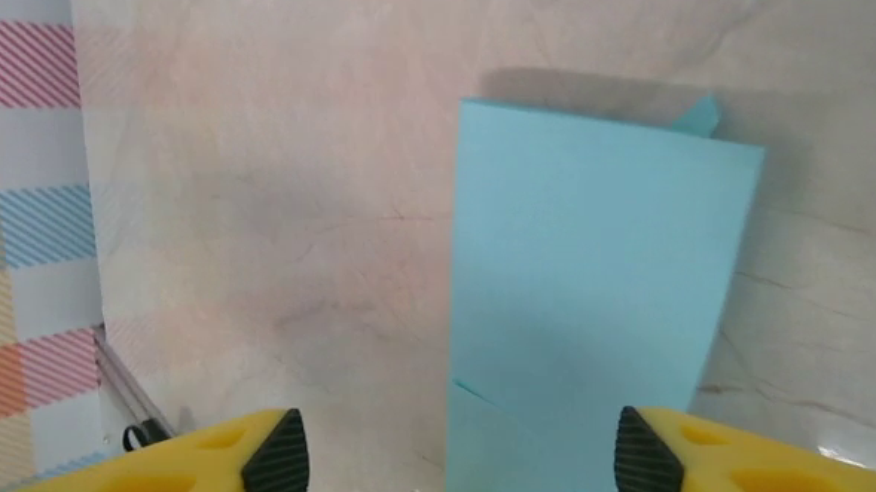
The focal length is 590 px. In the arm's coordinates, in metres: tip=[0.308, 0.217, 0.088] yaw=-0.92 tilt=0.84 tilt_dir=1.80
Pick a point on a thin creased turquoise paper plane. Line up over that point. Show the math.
Thin creased turquoise paper plane: pixel (598, 234)
Going straight down, the gripper lands at: (668, 329)
Error right in the picture ≈ -0.019 m
Error up in the picture ≈ 0.022 m
Picture right, in the arm's axes = (cos(yaw), sin(yaw)) = (cos(-0.92), sin(-0.92)) = (0.606, -0.796)
Picture up, in the arm's axes = (-sin(yaw), cos(yaw)) = (0.796, 0.606)
Move = error right × picture right + error up × picture up = -0.019 × (0.606, -0.796) + 0.022 × (0.796, 0.606) = (0.006, 0.028) m
Target = tip + move = (0.308, 0.217) + (0.006, 0.028) = (0.314, 0.245) m
Distance to move = √(0.006² + 0.028²) = 0.029 m
Lined up before the move (within 0.02 m)? 0.029 ≥ 0.02, so no
